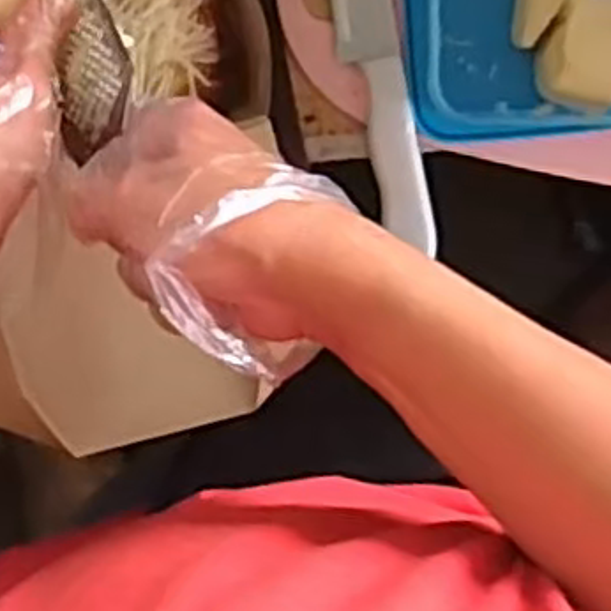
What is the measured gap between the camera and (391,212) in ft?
2.070

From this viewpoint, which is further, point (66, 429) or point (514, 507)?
point (66, 429)

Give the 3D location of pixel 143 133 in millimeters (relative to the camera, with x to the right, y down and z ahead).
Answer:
(-59, -63, 423)

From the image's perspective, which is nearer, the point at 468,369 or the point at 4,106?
the point at 468,369

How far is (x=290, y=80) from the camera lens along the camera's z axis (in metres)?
0.637

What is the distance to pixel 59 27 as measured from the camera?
48.9 centimetres

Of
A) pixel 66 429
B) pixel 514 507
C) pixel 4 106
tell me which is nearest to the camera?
pixel 514 507

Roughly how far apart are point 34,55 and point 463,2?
24.4 cm

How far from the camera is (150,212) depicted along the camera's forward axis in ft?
1.302

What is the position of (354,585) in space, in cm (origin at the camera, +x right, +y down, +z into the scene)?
(1.6, 8.9, 36.8)

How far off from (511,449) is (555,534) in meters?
0.031

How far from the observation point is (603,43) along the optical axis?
567mm

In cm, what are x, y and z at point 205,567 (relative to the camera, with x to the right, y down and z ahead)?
(-3.2, 8.5, 37.4)

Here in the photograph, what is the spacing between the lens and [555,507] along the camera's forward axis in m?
0.371

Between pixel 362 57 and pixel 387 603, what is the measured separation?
0.350m

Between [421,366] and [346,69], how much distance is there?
28.4 cm

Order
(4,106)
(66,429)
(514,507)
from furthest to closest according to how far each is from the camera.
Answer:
1. (66,429)
2. (4,106)
3. (514,507)

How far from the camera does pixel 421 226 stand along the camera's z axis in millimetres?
629

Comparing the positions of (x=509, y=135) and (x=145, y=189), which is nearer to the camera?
(x=145, y=189)

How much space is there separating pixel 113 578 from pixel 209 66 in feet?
0.950

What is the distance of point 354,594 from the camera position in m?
0.362

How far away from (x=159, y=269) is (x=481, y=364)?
0.363ft

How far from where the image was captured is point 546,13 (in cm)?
59.1
